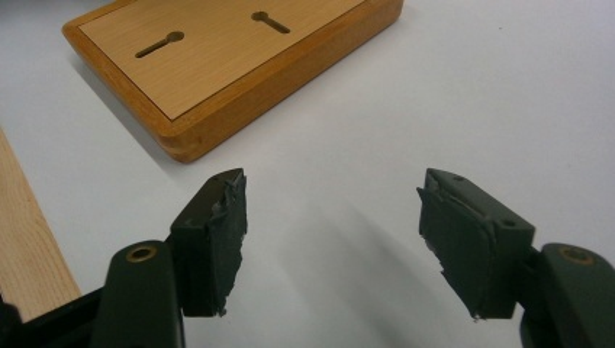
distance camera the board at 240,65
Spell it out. one hundred fifty-four millimetres
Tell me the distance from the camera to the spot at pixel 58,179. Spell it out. one hundred forty-seven millimetres
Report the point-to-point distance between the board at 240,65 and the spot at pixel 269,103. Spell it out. twenty-three millimetres
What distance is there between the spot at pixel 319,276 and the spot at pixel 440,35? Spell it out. one hundred sixty-seven millimetres
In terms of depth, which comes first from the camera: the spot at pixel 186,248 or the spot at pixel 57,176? the spot at pixel 186,248
